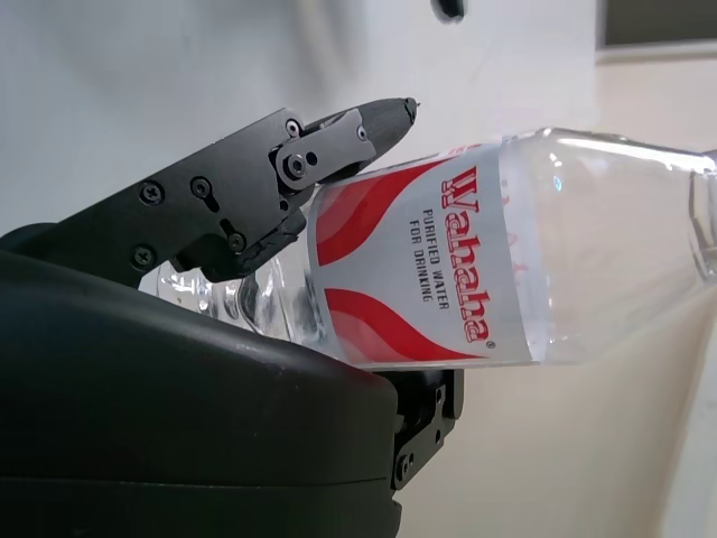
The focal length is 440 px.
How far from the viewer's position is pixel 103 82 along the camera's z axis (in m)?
0.202

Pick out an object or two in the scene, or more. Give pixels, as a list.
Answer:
- bottle [472,269]

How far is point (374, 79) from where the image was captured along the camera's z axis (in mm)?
333

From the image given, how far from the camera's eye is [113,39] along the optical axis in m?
0.201

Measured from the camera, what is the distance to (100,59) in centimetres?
19.9

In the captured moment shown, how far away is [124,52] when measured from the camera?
0.205 meters
